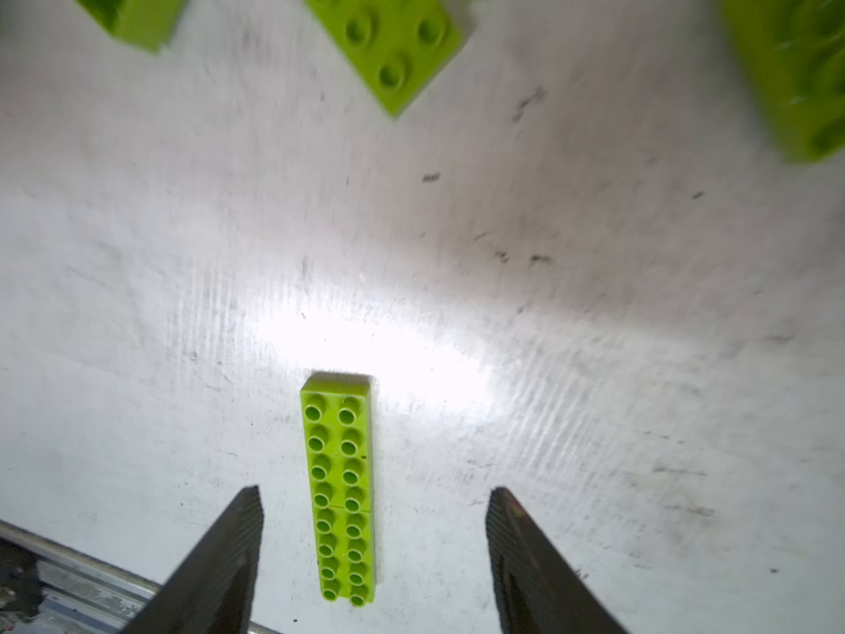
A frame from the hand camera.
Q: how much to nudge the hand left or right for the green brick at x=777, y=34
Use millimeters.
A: right 107 millimetres
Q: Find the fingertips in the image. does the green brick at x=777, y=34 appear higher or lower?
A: higher
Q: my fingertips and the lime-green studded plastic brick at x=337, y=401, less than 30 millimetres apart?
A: no
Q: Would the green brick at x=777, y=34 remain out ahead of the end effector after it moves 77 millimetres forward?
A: no
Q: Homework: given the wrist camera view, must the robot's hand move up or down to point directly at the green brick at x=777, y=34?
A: up
